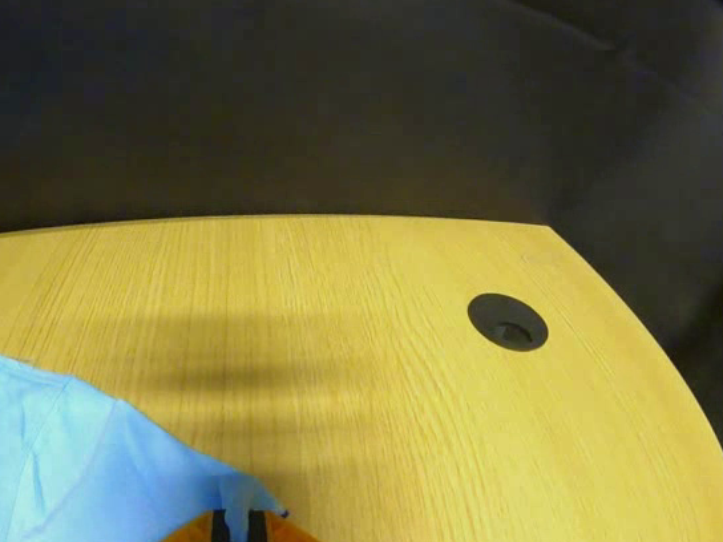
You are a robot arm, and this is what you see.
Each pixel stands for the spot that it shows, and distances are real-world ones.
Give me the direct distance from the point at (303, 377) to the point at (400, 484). 7.5 centimeters
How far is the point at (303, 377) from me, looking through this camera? 19.8 centimeters
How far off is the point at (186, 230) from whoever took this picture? 28.5 centimeters
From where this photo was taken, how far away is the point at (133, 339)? 19.8 centimeters
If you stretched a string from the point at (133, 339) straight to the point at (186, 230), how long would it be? 11.5 centimeters
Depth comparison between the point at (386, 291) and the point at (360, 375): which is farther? The point at (386, 291)
